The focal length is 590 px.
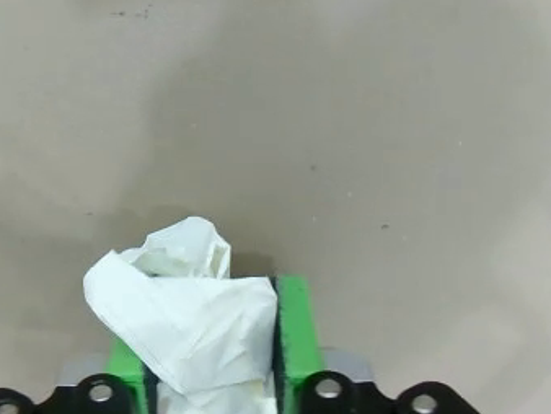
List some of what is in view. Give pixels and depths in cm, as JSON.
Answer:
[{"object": "paper", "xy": [170, 302], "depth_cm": 11.9}]

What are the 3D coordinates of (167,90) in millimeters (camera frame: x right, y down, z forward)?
(-26, -28, 140)

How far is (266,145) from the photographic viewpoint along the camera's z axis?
147 mm

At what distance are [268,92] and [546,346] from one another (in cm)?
12.5

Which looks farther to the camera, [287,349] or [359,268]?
[359,268]

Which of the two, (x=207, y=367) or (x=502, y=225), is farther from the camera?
(x=502, y=225)

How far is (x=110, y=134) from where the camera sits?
14.3 centimetres

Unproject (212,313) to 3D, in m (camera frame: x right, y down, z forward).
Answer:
(-0.013, 0.022, 0.122)

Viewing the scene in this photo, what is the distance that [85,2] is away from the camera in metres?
0.130

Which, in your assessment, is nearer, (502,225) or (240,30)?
(240,30)

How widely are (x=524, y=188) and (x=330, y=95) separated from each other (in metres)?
0.063

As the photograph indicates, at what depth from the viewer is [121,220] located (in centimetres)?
15.3

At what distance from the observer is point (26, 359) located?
170 mm

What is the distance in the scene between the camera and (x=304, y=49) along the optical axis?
138mm

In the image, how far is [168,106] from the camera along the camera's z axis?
142 mm

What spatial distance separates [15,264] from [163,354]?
66mm

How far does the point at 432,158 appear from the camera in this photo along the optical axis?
15.2cm

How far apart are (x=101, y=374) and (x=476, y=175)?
107mm
